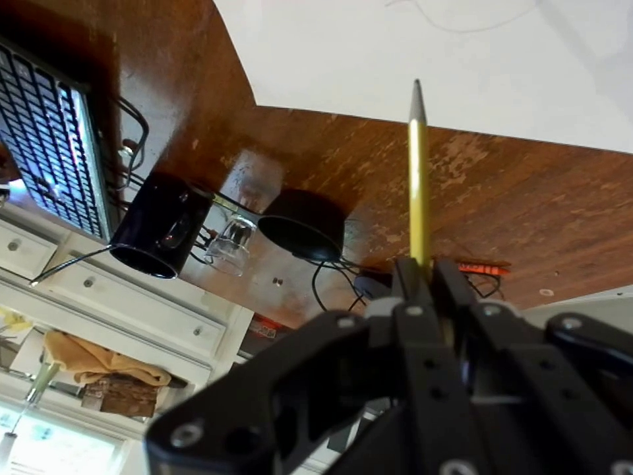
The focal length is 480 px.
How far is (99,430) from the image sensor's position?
2.043 metres

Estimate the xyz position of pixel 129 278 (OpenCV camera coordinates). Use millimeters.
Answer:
(-690, 153, 1817)

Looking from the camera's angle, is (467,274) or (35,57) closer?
(35,57)

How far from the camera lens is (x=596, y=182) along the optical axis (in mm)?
329

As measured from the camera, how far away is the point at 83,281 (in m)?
1.751

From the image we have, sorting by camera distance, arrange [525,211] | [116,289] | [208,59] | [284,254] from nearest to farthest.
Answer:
[208,59]
[525,211]
[284,254]
[116,289]

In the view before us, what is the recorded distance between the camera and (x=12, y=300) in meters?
1.685

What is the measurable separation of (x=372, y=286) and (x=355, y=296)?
96 mm

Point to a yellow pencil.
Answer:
(417, 191)

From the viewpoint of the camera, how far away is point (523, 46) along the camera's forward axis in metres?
0.260

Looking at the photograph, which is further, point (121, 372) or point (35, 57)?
point (121, 372)

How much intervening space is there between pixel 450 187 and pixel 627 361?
0.975 ft

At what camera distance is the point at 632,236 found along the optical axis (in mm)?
366

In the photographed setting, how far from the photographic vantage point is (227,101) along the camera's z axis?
0.392 m

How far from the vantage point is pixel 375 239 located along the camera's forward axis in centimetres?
50.9

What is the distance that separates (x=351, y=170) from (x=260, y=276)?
37.3cm

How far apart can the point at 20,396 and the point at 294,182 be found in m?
2.009

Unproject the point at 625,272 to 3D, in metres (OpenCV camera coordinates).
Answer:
(0.267, 0.030, 0.408)
